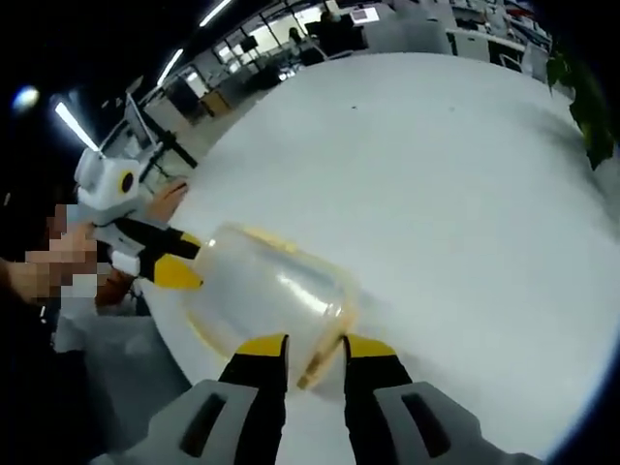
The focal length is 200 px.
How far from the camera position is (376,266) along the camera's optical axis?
206 mm

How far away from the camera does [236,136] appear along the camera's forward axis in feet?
1.884

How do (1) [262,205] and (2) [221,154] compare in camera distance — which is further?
(2) [221,154]

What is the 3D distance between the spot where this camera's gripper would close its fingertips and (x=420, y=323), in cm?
9.7

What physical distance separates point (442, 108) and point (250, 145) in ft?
1.506

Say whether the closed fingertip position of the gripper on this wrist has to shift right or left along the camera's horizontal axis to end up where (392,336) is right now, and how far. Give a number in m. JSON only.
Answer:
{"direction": "right", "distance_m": 0.063}

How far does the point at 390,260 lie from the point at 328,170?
172 millimetres

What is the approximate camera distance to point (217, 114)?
3.828m

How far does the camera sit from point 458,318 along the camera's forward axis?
0.146 meters

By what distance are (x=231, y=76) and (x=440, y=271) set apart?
17.407 ft

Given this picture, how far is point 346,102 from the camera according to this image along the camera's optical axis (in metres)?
0.408

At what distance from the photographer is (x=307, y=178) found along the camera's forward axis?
12.38 inches

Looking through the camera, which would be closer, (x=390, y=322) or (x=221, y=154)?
(x=390, y=322)

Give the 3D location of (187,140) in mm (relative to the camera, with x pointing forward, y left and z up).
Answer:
(4050, 3176, 2489)

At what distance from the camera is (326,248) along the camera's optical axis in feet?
0.788

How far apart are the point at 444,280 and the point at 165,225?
1.061 feet

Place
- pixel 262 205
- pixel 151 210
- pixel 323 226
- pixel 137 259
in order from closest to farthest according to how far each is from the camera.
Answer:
pixel 137 259 → pixel 323 226 → pixel 262 205 → pixel 151 210

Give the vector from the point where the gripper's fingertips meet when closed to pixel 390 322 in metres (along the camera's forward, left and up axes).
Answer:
(0.046, -0.062, -0.023)

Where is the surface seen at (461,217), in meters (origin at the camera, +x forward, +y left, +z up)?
(0.188, -0.168, 0.025)

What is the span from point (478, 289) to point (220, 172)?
0.557m

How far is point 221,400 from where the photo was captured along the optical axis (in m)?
0.046

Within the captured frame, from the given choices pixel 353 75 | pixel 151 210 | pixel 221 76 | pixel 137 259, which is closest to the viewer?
pixel 137 259

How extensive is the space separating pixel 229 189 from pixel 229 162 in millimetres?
127

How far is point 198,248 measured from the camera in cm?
22.6

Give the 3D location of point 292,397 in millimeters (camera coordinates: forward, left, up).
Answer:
(168, 22, -166)

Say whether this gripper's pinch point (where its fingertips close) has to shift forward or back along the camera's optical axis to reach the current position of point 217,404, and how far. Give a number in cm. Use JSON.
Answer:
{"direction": "back", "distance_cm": 8.4}

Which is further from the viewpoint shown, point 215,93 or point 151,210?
point 215,93
